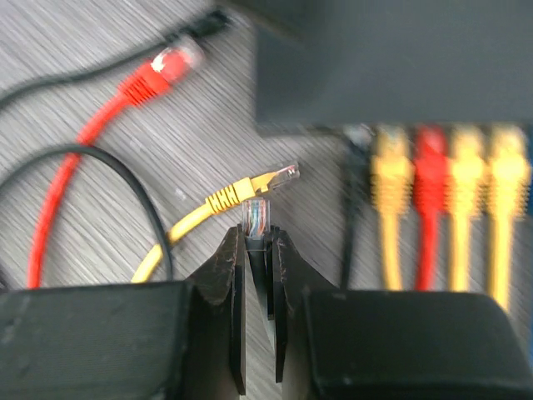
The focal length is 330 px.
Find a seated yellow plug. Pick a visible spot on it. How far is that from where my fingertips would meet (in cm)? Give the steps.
Where the fingertips would meet: pixel (261, 239), depth: about 14.9 cm
Seated yellow plug: pixel (467, 164), depth: about 12.7 cm
Forward = object depth - fingertip depth = 12.7 - 14.9 = -2.2 cm
Right of the fingertips: about 8.1 cm
Down from the fingertips: about -3.2 cm
Straight-line distance = sqrt(forward^2 + right^2 + down^2) = sqrt((-2.2)^2 + 8.1^2 + (-3.2)^2) = 9.0 cm
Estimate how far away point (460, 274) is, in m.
0.134
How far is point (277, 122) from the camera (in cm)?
12.8
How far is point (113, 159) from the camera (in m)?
0.154
